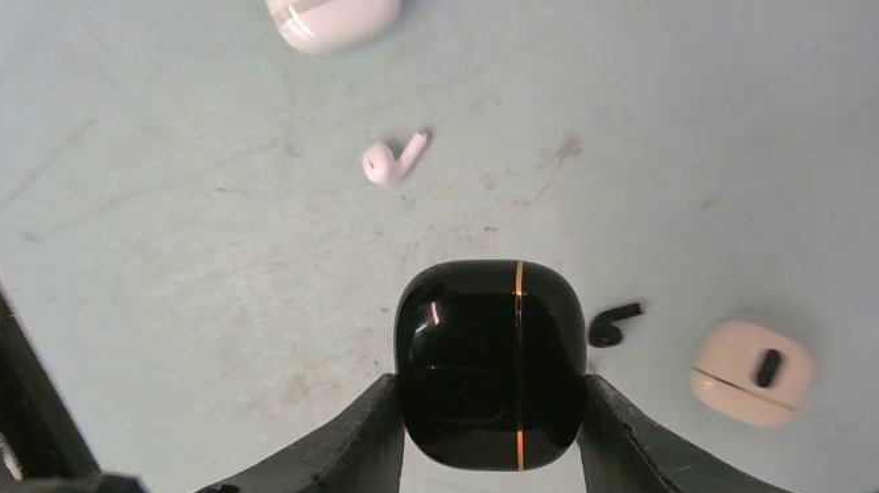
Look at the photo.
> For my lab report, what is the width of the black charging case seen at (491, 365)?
44 millimetres.
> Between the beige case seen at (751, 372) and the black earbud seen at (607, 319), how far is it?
70 millimetres.
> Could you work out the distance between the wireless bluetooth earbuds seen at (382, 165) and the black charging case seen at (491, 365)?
150 millimetres.
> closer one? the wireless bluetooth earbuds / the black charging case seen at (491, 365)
The black charging case.
